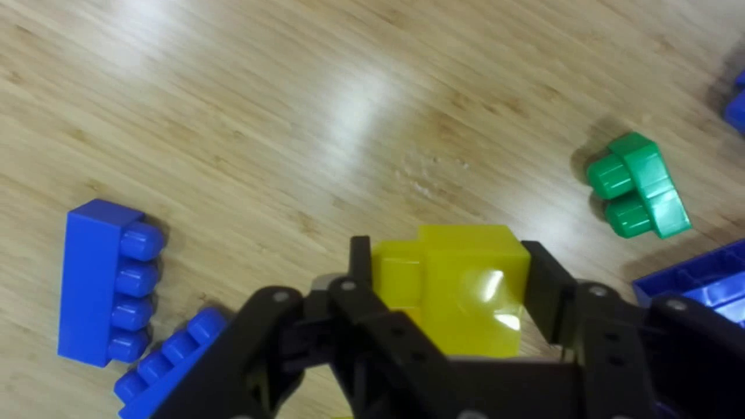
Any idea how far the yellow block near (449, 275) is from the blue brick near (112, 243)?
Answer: Straight line: 252 mm.
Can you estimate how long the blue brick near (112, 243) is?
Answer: My estimate is 129 mm.
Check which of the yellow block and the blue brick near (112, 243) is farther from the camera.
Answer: I think the blue brick.
